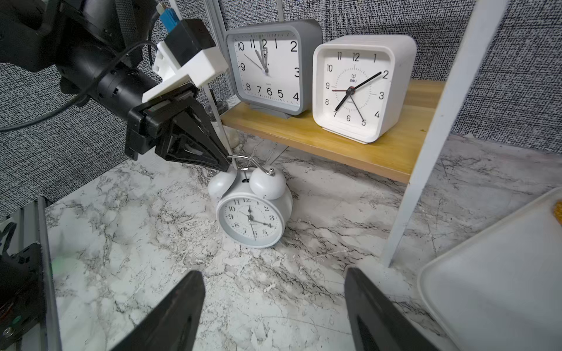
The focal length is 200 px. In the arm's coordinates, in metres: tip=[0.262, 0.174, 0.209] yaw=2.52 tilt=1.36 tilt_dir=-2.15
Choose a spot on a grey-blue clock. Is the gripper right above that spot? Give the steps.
Grey-blue clock: at (267, 66)
Where the gripper would land: below the image
Error right in the image ≈ -0.007 m
Error up in the image ≈ 0.258 m
Image right, in the arm's axes = (cos(yaw), sin(yaw)) = (cos(2.52), sin(2.52)) = (-0.813, 0.582)
Image up, in the arm's axes = (-sin(yaw), cos(yaw)) = (-0.582, -0.813)
Move = error right * image right + error up * image up = -0.007 * (-0.813, 0.582) + 0.258 * (-0.582, -0.813) = (-0.144, -0.214) m
Goal = tip + move = (0.262, 0.174) + (-0.144, -0.214) = (0.118, -0.040) m
Distance to move = sqrt((-0.144)^2 + (-0.214)^2) = 0.258 m
Lined up (within 0.02 m)? 0.258 >= 0.02, so no
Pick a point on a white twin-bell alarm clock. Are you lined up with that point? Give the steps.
White twin-bell alarm clock: at (251, 219)
Where the gripper would land: below the image
Error right in the image ≈ -0.058 m
Error up in the image ≈ 0.139 m
Image right, in the arm's axes = (cos(yaw), sin(yaw)) = (cos(2.52), sin(2.52)) = (-0.813, 0.582)
Image up, in the arm's axes = (-sin(yaw), cos(yaw)) = (-0.582, -0.813)
Move = error right * image right + error up * image up = -0.058 * (-0.813, 0.582) + 0.139 * (-0.582, -0.813) = (-0.034, -0.147) m
Goal = tip + move = (0.262, 0.174) + (-0.034, -0.147) = (0.228, 0.027) m
Distance to move = sqrt((-0.034)^2 + (-0.147)^2) = 0.151 m
Lined up (within 0.02 m)? 0.151 >= 0.02, so no
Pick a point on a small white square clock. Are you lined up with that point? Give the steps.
Small white square clock: at (356, 87)
Where the gripper would land: below the image
Error right in the image ≈ 0.085 m
Error up in the image ≈ 0.160 m
Image right, in the arm's axes = (cos(yaw), sin(yaw)) = (cos(2.52), sin(2.52)) = (-0.813, 0.582)
Image up, in the arm's axes = (-sin(yaw), cos(yaw)) = (-0.582, -0.813)
Move = error right * image right + error up * image up = 0.085 * (-0.813, 0.582) + 0.160 * (-0.582, -0.813) = (-0.162, -0.081) m
Goal = tip + move = (0.262, 0.174) + (-0.162, -0.081) = (0.100, 0.093) m
Distance to move = sqrt((-0.162)^2 + (-0.081)^2) = 0.181 m
Lined up (within 0.02 m)? 0.181 >= 0.02, so no
